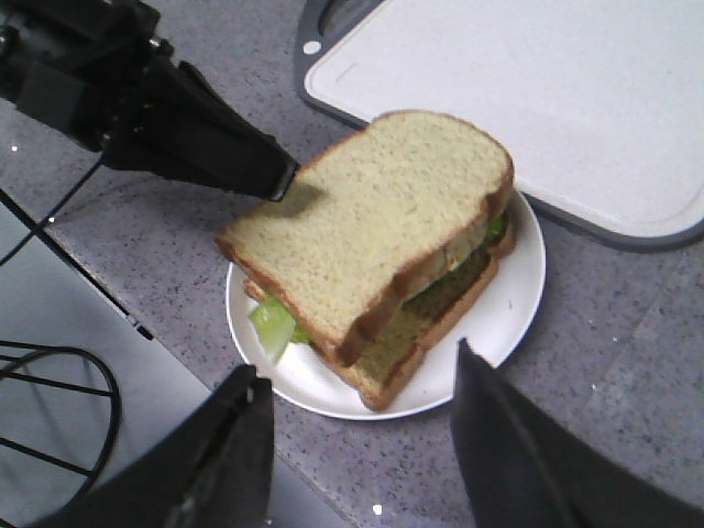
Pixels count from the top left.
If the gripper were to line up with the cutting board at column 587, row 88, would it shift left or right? right
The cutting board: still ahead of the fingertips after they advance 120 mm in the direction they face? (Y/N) Y
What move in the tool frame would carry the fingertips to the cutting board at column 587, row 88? right: 155 mm, up: 45 mm, forward: 282 mm
